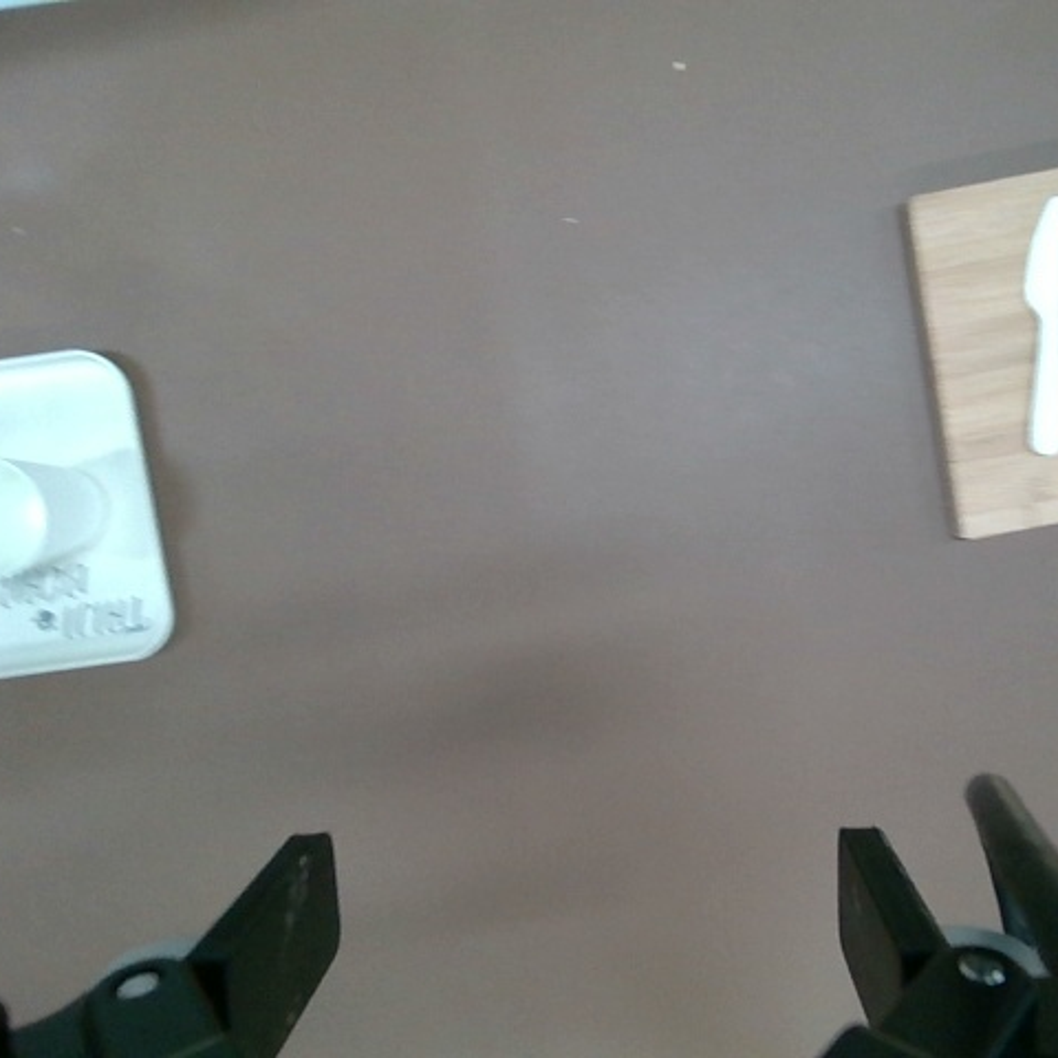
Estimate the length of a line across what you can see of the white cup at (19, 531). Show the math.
Actual size ≈ 7.2 cm
Edges: (19, 461), (19, 571)
Size in pixels = 571 - 461 = 110 px
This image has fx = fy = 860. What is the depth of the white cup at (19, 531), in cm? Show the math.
Distance from the camera = focal length * actual size / size in pixels = 860 * 7.2 / 110 = 56.3 cm
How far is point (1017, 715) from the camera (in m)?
0.622
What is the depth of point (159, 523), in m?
0.608
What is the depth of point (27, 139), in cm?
58.0
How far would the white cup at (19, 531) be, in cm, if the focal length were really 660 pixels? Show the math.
Distance from the camera = focal length * actual size / size in pixels = 660 * 7.2 / 110 = 43.2 cm
